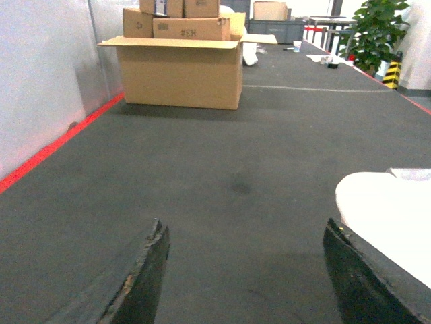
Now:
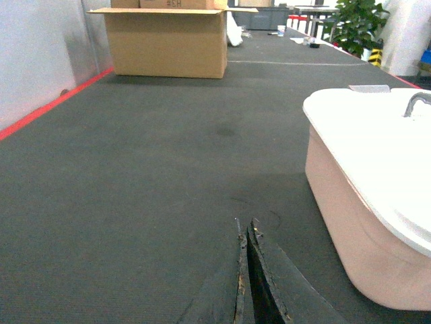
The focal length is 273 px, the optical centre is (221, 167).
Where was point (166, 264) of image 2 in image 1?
out of view
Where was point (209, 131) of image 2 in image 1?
[223, 186]
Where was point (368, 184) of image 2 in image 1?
out of view
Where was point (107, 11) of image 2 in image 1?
[119, 44]
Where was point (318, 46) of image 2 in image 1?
[337, 67]
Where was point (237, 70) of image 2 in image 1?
[252, 98]
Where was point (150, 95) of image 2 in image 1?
[161, 132]
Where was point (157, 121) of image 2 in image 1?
[167, 169]
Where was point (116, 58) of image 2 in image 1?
[127, 87]
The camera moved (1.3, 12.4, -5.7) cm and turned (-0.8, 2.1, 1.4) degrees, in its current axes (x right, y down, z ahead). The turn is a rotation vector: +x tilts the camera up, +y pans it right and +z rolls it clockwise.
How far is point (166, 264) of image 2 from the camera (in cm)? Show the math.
Match in image 1: out of view, so can't triangulate
Depth ≈ 34.8 cm
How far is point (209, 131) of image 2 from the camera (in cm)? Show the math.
Match in image 1: (223, 186)
Lens distortion: small
Corrected for the turn = (223, 186) rotated by (0.8, -2.1, -1.4) degrees = (213, 182)
Disparity in y = 182 − 131 = 51 px
Pixels from centre = 182 − 167 = 15 px
Depth = (focal length × move down − pixels from centre × move ahead) / disparity = (273 × 12.4 − 15 × (-5.7)) / 51 = (3385.2 − (-85.5)) / 51 = 3470.7 / 51 = 68.1 cm
